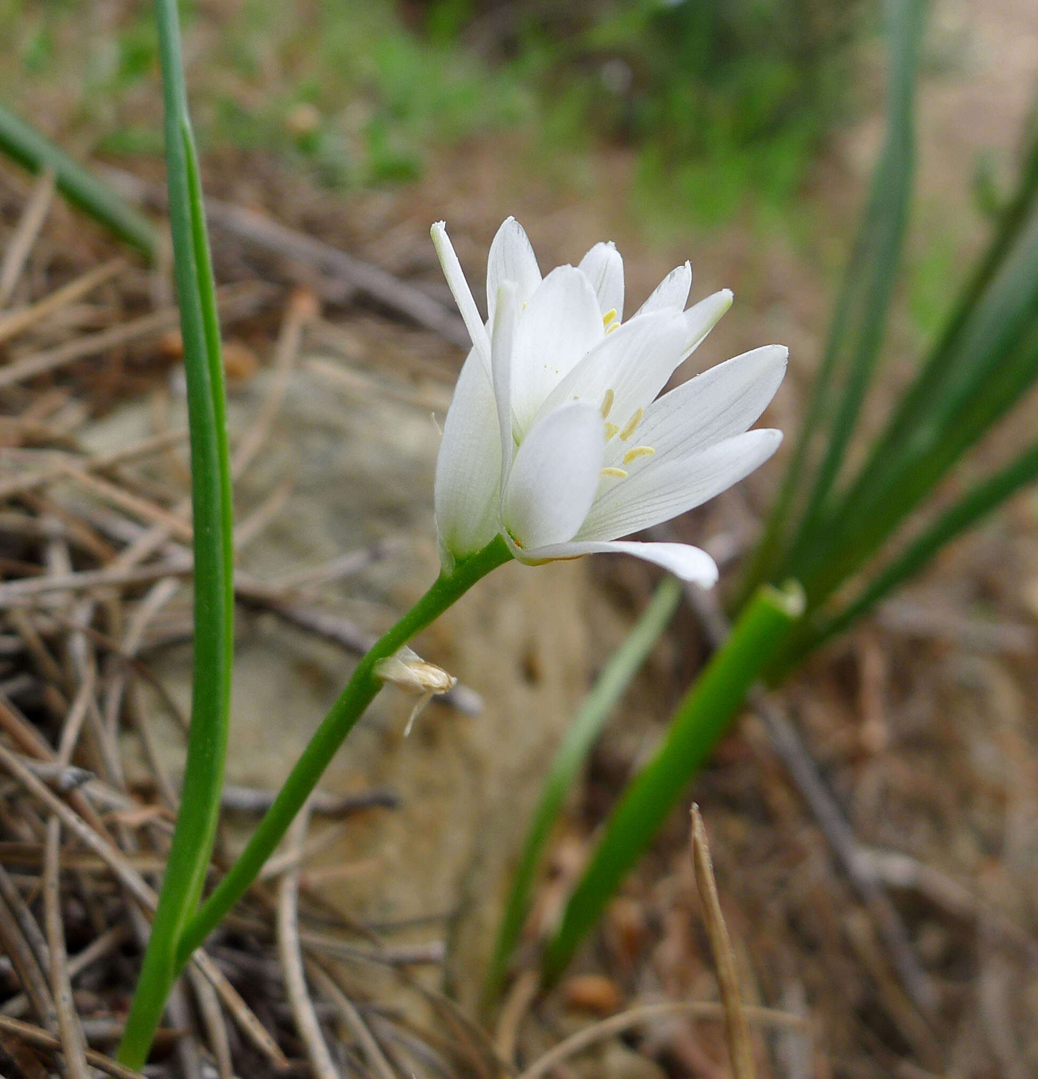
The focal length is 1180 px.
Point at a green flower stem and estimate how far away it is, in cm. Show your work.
Pixel: (331, 740)
Endpoints: (176, 967), (500, 536)
Apparent size = sqrt((500 - 176)**2 + (967 - 536)**2) = 539 px
True size ~ 4.1 cm
Distance = focal length * true size / apparent size = 1180 * 4.1 / 539 = 9.0 cm
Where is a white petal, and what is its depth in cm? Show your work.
Pixel: (468, 467)
Endpoints: (449, 566), (475, 351)
Apparent size = sqrt((475 - 449)**2 + (566 - 351)**2) = 217 px
True size ~ 1.6 cm
Distance = focal length * true size / apparent size = 1180 * 1.6 / 217 = 8.7 cm
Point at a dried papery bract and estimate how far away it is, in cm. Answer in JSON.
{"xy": [414, 679], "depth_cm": 8.5}
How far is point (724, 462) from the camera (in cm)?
8.7
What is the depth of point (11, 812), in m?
0.122
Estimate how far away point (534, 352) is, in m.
0.092
